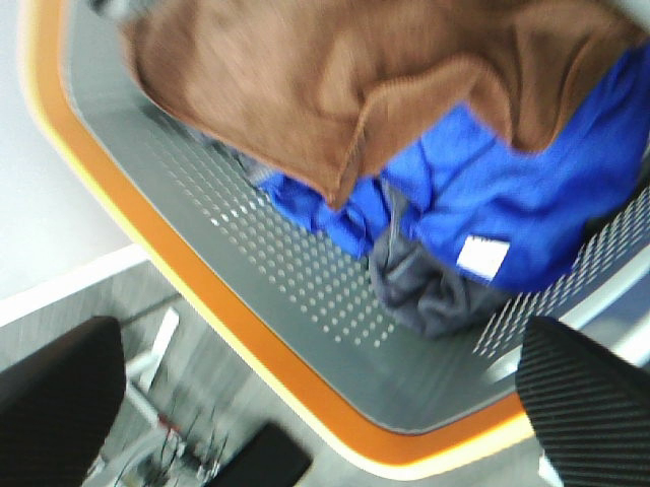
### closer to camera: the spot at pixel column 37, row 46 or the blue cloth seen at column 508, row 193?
The blue cloth seen at column 508, row 193.

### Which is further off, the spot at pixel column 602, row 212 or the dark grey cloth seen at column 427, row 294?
The dark grey cloth seen at column 427, row 294.

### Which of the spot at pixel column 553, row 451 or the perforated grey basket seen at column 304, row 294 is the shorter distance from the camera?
The spot at pixel column 553, row 451.

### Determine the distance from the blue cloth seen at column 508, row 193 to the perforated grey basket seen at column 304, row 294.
149 millimeters.

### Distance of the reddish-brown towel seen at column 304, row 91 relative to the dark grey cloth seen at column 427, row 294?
160 millimeters.

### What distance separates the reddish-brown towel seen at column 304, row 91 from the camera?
320 millimeters.

